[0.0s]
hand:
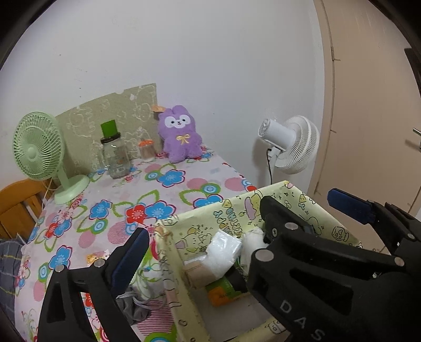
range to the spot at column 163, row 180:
43.7 centimetres
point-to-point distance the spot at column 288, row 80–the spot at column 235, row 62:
34.2 centimetres
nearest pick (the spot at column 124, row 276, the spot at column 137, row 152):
the spot at column 124, row 276
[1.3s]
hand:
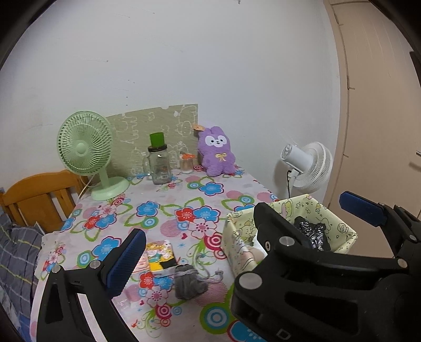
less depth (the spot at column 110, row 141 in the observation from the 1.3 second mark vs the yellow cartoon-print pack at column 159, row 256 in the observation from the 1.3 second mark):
the yellow cartoon-print pack at column 159, row 256 in the observation from the 1.3 second mark
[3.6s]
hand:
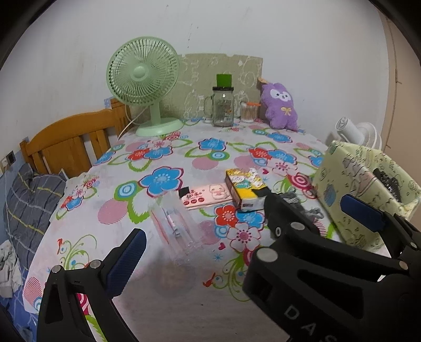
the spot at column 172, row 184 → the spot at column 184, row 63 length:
52.1 centimetres
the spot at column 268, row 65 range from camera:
51.5 centimetres
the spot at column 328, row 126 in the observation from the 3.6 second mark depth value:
68.2 centimetres
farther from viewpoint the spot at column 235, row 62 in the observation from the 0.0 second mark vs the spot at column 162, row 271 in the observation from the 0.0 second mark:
the spot at column 235, row 62 in the observation from the 0.0 second mark
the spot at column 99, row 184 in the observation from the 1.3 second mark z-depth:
55.7 centimetres
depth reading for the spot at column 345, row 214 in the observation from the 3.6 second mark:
16.0 centimetres
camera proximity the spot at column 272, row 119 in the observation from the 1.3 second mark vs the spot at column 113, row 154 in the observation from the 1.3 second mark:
the spot at column 113, row 154 in the observation from the 1.3 second mark
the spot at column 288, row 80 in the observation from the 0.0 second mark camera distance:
68.3 centimetres
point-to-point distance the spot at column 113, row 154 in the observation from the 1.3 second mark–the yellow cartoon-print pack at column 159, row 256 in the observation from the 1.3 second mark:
54.8 centimetres
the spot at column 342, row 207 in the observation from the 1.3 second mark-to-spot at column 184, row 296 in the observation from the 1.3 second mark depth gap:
8.2 centimetres
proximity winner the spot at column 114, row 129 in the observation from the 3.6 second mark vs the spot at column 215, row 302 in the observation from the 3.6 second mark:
the spot at column 215, row 302 in the observation from the 3.6 second mark
